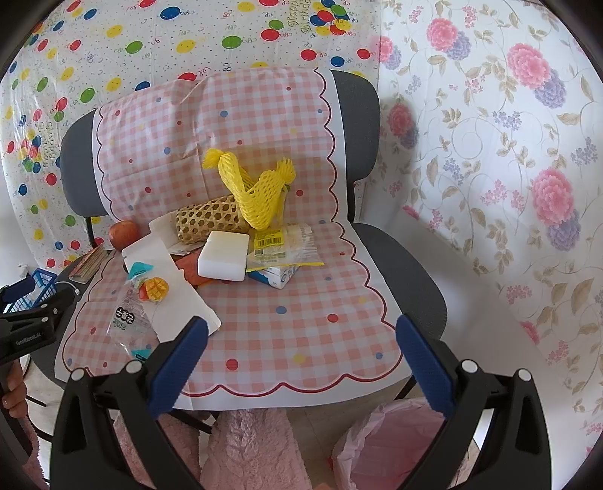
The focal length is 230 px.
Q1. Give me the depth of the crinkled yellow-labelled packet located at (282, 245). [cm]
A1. It's 36.2cm away.

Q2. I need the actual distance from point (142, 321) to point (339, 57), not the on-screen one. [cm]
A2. Just about 80.8cm.

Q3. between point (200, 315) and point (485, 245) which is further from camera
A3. Point (485, 245) is farther.

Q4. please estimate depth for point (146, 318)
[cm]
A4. Point (146, 318) sits about 26.2cm away.

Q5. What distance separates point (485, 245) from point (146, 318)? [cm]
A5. My estimate is 68.0cm.

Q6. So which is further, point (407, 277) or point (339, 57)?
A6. point (339, 57)

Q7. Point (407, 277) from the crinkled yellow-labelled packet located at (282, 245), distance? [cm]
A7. They're about 21.8cm apart.

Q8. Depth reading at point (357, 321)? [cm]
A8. The depth is 30.7cm.

